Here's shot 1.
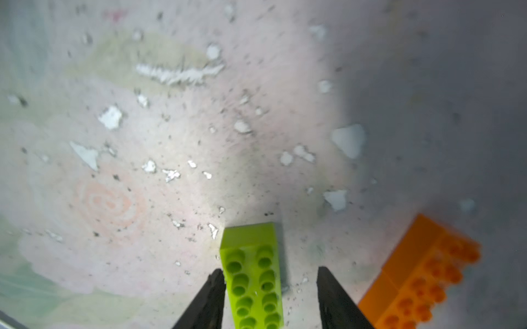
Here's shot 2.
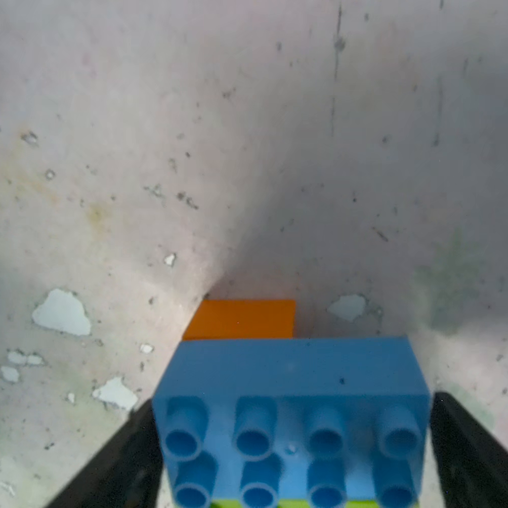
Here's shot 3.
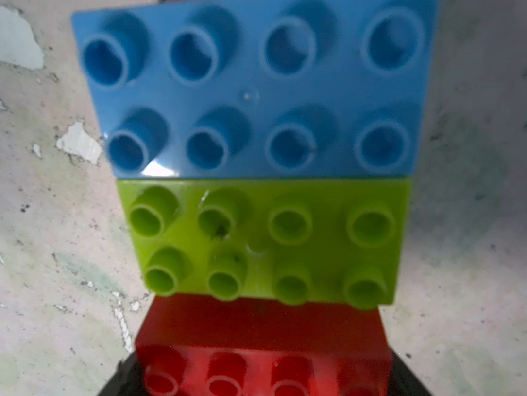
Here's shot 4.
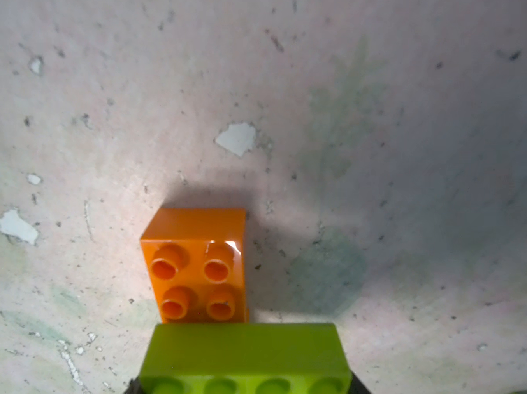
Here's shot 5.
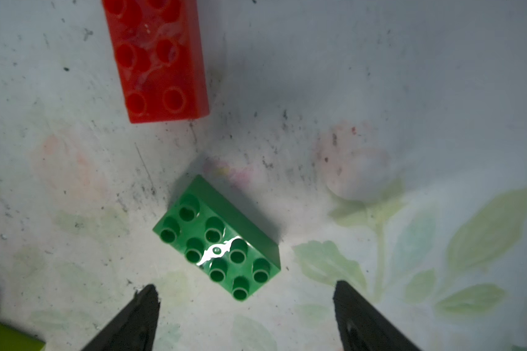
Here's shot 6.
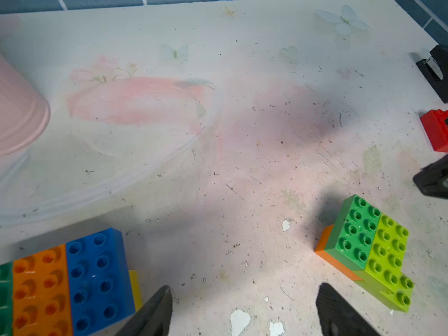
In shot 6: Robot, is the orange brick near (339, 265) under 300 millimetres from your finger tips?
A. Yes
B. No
A

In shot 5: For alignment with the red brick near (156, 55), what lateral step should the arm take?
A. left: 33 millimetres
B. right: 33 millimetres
A

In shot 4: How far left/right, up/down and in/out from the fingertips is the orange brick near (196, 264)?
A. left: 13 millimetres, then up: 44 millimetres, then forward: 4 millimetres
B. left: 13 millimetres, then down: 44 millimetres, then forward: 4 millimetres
A

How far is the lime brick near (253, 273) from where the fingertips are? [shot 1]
8 millimetres

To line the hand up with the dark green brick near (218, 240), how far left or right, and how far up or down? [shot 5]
left: 12 millimetres, then up: 14 millimetres

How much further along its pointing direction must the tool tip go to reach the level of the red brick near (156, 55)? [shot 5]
27 millimetres

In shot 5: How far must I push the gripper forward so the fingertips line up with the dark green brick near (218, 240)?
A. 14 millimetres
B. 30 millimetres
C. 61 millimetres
A

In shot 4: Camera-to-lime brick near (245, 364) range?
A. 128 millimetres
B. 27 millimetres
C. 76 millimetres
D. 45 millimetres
C

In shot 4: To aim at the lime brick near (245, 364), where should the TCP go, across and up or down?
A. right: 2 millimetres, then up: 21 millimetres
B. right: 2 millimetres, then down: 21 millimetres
A

